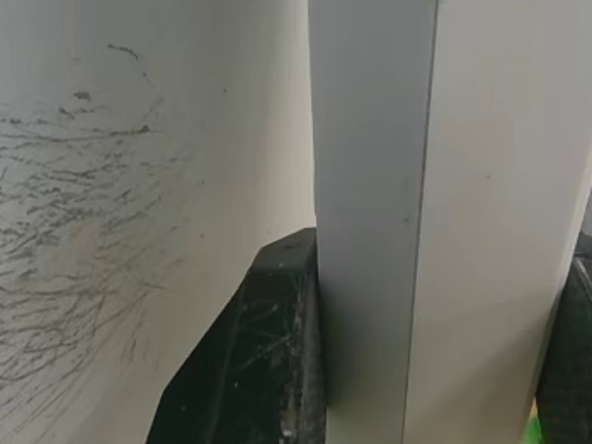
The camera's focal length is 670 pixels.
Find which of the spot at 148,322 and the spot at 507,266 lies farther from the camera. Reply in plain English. The spot at 148,322, I'd say.
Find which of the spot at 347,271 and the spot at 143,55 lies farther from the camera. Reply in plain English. The spot at 143,55, I'd say.
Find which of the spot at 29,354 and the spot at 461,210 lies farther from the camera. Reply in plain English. The spot at 29,354, I'd say.
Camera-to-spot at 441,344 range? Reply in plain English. 76 mm or so.
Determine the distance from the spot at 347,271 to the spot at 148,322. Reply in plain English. Looks like 65 mm.
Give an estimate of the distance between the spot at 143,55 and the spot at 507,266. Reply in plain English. Around 59 mm, point to point.
